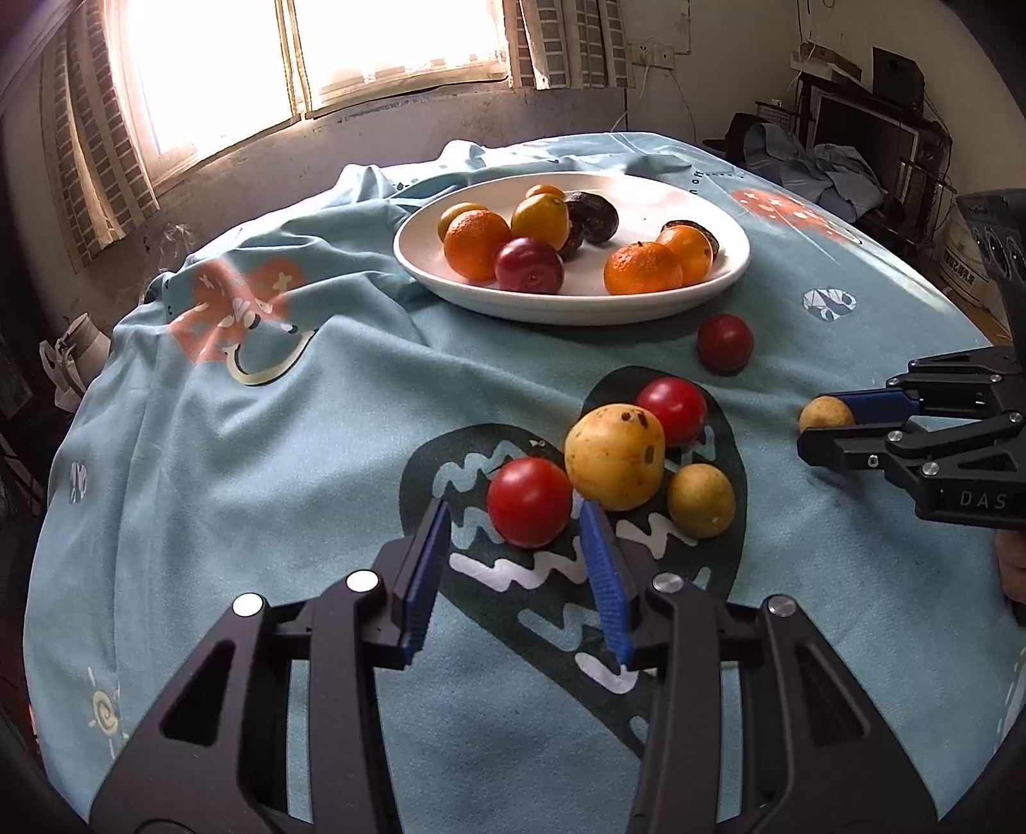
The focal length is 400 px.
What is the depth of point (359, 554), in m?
0.14
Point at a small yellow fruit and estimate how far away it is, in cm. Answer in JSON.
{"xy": [699, 493], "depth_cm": 12.2}
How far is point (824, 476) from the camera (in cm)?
13.7
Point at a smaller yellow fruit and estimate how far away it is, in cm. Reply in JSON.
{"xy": [824, 412], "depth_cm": 13.6}
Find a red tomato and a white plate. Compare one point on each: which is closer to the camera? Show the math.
Red tomato: at (529, 493), depth ≈ 12.6 cm
White plate: at (646, 204), depth ≈ 31.8 cm
Depths: 12.6 < 31.8
Closer: red tomato
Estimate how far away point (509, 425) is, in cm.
16.6
